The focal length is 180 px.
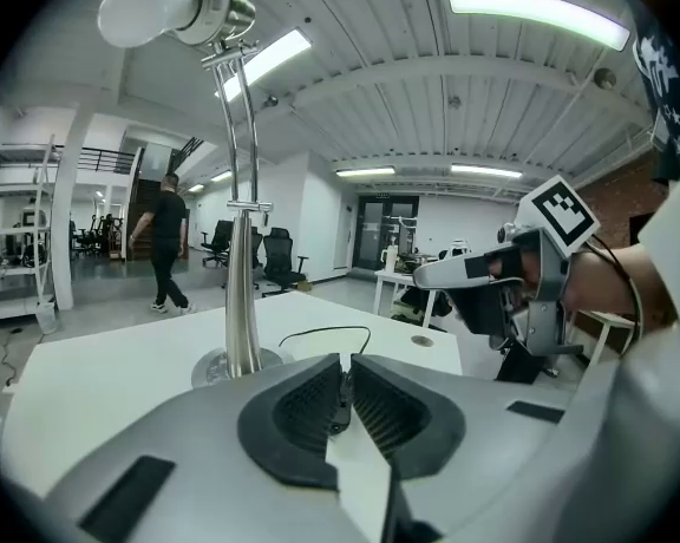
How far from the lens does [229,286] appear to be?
182mm

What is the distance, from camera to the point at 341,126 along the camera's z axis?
2373 mm

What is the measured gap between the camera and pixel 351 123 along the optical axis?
2.255 m

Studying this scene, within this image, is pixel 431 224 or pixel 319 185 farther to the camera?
pixel 431 224

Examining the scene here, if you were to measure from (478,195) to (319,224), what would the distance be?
3.855 metres

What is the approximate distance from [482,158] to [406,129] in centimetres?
150.2

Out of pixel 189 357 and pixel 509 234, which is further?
pixel 189 357

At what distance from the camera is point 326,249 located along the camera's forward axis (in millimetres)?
4192

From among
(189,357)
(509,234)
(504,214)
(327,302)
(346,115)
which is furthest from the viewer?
(504,214)

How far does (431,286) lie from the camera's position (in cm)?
17.1

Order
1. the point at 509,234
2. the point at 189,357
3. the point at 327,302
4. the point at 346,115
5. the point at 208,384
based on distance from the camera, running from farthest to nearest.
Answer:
the point at 346,115 → the point at 327,302 → the point at 189,357 → the point at 208,384 → the point at 509,234

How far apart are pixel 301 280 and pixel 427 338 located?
2.439 m

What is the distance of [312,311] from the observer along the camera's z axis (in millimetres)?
549

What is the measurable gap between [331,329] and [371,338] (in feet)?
0.336

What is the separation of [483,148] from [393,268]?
2.696m

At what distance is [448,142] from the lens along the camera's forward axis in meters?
2.211

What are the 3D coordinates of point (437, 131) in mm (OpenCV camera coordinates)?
(1454, -2112, 2042)

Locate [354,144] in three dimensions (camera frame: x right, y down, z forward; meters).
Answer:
(0.261, -2.358, 2.870)

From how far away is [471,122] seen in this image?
1605 mm

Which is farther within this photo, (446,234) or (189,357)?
(446,234)

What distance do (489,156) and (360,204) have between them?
3538mm

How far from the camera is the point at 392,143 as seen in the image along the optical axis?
2.641 m

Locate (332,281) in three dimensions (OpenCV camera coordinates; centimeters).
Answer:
(-19.6, 25.6, 449.7)
